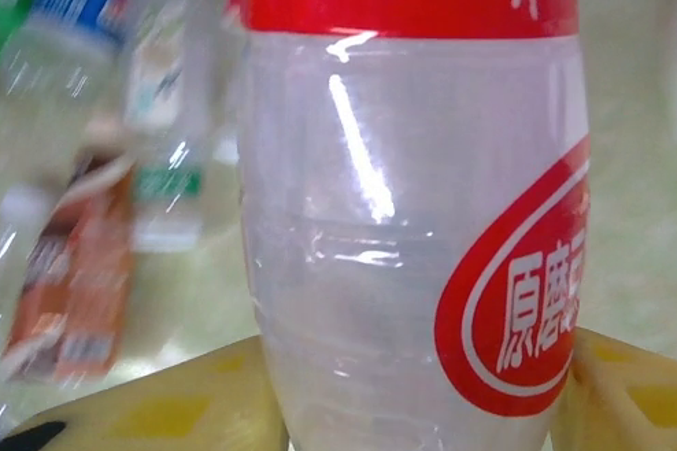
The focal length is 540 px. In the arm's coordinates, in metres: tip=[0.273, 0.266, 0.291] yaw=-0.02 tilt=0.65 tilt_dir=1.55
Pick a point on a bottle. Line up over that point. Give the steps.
Bottle: at (70, 41)
Where the gripper would land: (418, 358)
Offset right in the image ≈ -0.219 m
Offset up in the image ≈ 0.161 m
Image right, in the arm's axes = (cos(yaw), sin(yaw)) = (cos(-0.02), sin(-0.02)) = (1.000, -0.020)
Image up, in the arm's axes = (-sin(yaw), cos(yaw)) = (0.020, 1.000)
Move = offset right · image right + offset up · image up = -0.219 · (1.000, -0.020) + 0.161 · (0.020, 1.000) = (-0.216, 0.165) m
Goal = tip + move = (0.273, 0.266) + (-0.216, 0.165) = (0.057, 0.431) m
Length of the move = √((-0.216)² + 0.165²) = 0.272 m
Lined up before moving (within 0.02 m)? 0.272 ≥ 0.02, so no
